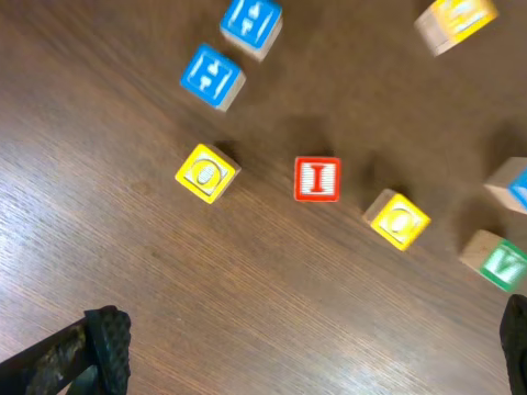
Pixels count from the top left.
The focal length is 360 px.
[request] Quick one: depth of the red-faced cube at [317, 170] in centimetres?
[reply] From where the picture was taken, the red-faced cube at [317, 170] is about 24.2 cm away.
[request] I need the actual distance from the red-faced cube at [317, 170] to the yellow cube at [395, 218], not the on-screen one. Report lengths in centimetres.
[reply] A string stretched from the red-faced cube at [317, 170] to the yellow cube at [395, 218] would measure 6.5 cm.
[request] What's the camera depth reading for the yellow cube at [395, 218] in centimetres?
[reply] Measured from the camera, the yellow cube at [395, 218] is 25.1 cm away.
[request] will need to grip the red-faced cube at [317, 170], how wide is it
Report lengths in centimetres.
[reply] In reality, the red-faced cube at [317, 170] is 3.0 cm wide.
